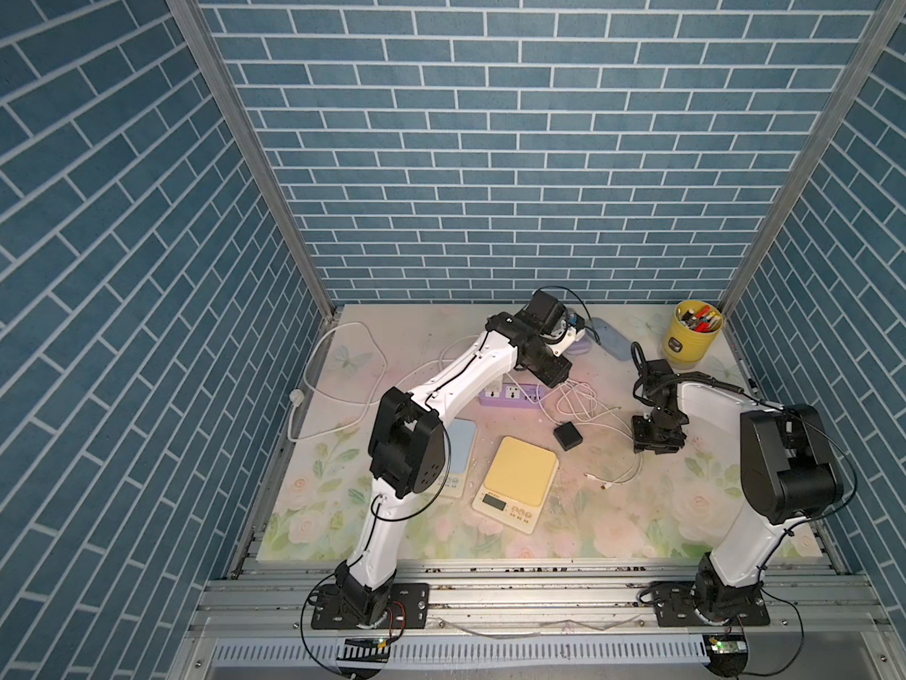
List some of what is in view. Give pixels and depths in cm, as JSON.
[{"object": "aluminium mounting rail", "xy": [533, 592], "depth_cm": 78.0}, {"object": "yellow electronic kitchen scale", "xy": [512, 493], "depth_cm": 86.2}]
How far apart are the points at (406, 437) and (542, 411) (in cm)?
46.8
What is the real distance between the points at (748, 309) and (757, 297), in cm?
5.2
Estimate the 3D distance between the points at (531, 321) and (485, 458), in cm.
38.2
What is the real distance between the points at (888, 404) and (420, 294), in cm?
110.0
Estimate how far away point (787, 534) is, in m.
0.538
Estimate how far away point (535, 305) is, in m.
0.731
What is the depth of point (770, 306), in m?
1.075
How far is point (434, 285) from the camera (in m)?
1.211
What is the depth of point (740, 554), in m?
0.595
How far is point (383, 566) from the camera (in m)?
0.621
